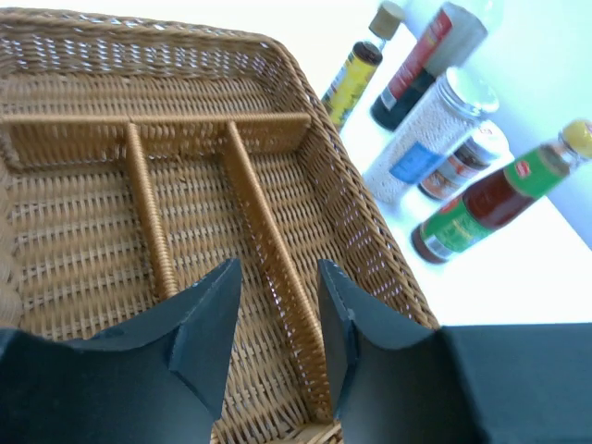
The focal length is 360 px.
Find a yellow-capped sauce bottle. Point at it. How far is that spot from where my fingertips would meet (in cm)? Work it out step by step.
Where the fingertips would meet: pixel (277, 267), depth ≈ 14.9 cm
Yellow-capped sauce bottle: pixel (350, 82), depth ≈ 39.6 cm
Forward = object depth − fingertip depth = 39.6 − 14.9 = 24.7 cm
Right of the fingertips ≈ 7.2 cm
Down from the fingertips ≈ -17.6 cm
Distance = √(forward² + right² + down²) = √(24.7² + 7.2² + (-17.6)²) = 31.2 cm
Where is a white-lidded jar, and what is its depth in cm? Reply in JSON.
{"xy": [455, 105], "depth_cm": 31.7}
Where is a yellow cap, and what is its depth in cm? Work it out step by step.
Pixel: (576, 133)
Opposite edges: (577, 119), (577, 152)
Size in pixels = 152 − 119 = 33 px
True size ≈ 2.5 cm
Distance from the camera = focal length × true size ÷ size in pixels = 360 × 2.5 ÷ 33 = 27.3 cm
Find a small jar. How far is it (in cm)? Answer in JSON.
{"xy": [486, 145], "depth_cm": 39.4}
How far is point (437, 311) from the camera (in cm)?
37.4
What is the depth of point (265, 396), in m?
0.264
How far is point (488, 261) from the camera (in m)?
0.444
